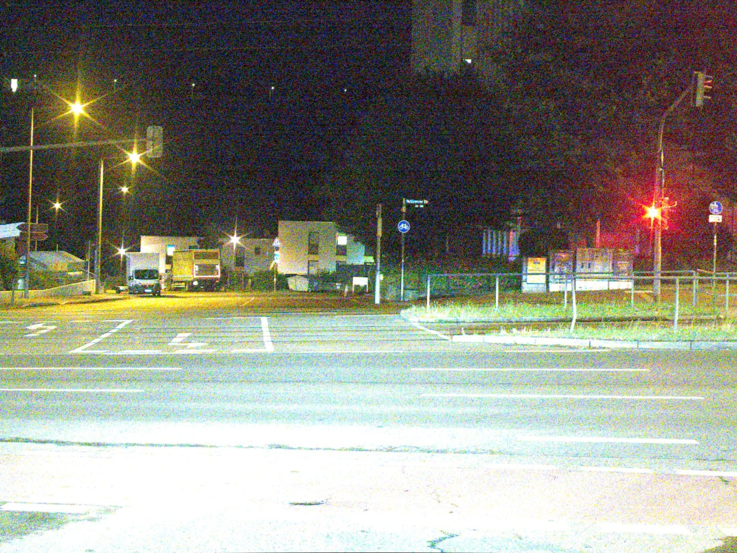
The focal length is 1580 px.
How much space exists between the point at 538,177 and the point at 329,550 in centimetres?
4631

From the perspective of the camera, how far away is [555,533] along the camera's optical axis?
9.07 metres

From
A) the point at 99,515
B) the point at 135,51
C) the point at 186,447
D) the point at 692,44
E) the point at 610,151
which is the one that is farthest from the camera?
the point at 692,44

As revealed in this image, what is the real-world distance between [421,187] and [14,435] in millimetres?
46127

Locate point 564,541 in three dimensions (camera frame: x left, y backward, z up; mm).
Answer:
(-1084, -8773, -1461)

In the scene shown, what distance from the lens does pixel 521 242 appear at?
64978 millimetres

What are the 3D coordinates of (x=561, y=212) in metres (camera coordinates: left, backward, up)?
(-6.32, -51.74, 2.07)

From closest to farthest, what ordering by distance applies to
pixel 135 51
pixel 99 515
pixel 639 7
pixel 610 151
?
pixel 99 515 < pixel 135 51 < pixel 610 151 < pixel 639 7

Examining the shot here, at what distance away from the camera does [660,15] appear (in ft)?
172

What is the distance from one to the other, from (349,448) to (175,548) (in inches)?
179

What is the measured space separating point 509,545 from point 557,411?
7146 millimetres

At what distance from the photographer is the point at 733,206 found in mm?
51945

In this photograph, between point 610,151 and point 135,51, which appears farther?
point 610,151

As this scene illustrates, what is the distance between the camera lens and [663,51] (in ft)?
185

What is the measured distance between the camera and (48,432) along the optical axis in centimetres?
1341

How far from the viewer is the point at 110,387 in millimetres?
17819

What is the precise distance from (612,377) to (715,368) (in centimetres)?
186

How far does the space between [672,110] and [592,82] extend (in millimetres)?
3155

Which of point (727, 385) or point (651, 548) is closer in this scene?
point (651, 548)

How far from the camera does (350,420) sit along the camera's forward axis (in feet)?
48.2

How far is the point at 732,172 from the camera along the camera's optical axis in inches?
2445

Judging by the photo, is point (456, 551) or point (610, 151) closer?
point (456, 551)

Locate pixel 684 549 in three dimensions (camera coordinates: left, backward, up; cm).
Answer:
(-173, -864, -148)
